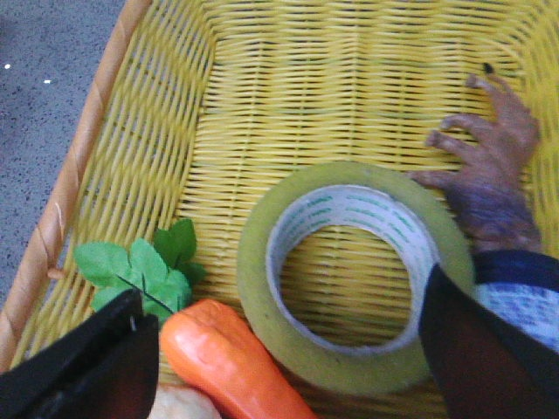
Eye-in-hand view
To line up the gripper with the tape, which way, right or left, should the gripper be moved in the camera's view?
right
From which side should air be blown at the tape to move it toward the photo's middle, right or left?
right
